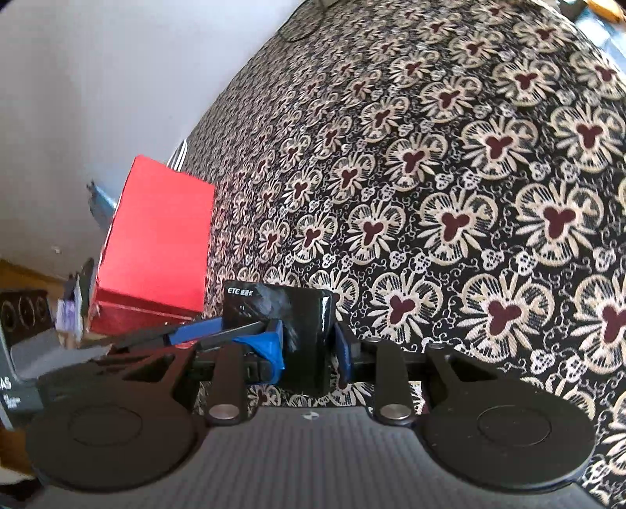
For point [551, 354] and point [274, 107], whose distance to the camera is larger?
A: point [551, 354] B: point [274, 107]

B

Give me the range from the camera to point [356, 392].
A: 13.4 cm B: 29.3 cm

A

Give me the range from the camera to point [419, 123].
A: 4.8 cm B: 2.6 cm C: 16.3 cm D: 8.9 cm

C

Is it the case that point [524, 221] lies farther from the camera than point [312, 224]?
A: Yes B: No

B

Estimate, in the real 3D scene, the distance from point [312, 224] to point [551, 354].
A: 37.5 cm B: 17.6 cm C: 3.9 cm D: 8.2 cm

B

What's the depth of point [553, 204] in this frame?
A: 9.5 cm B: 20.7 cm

A

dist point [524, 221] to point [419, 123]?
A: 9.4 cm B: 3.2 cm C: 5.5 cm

A

